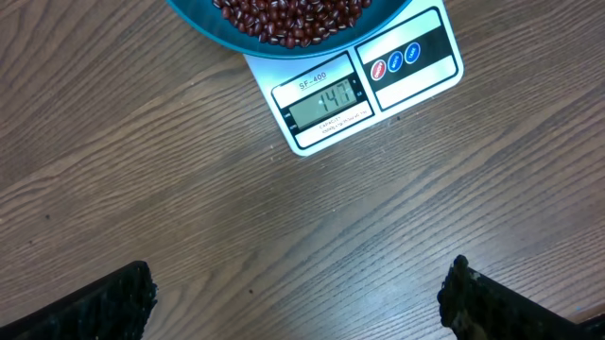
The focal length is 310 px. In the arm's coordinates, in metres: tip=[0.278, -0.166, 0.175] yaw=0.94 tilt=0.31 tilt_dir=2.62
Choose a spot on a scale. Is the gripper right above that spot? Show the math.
Scale: at (335, 93)
Going straight down, the gripper lands at: (309, 178)
Offset right in the image ≈ 0.019 m
Offset up in the image ≈ 0.074 m
Image right, in the arm's axes = (cos(yaw), sin(yaw)) = (cos(0.94), sin(0.94)) = (0.590, 0.808)
Image up, in the arm's axes = (-sin(yaw), cos(yaw)) = (-0.808, 0.590)
Move = offset right * image right + offset up * image up = 0.019 * (0.590, 0.808) + 0.074 * (-0.808, 0.590) = (-0.049, 0.059) m
Goal = tip + move = (0.278, -0.166) + (-0.049, 0.059) = (0.229, -0.107) m
Length of the move = sqrt((-0.049)^2 + 0.059^2) = 0.077 m
Lined up (within 0.02 m)? 0.077 >= 0.02, so no
